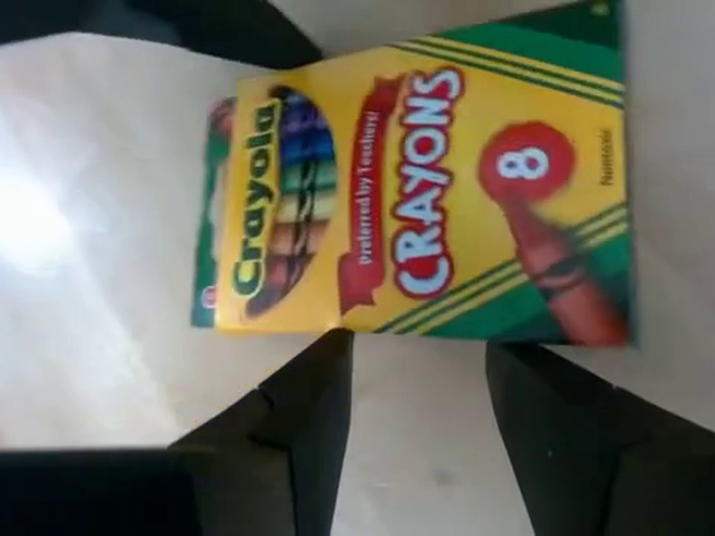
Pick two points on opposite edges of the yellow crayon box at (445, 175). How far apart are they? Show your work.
Actual size ≈ 9.4 cm
Edge pixels: (226, 180), (625, 172)
Apparent size = √((625 − 226)² + (180 − 172)²) = 399 px
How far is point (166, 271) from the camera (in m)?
0.166
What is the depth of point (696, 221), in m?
0.100
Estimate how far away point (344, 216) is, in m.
0.110
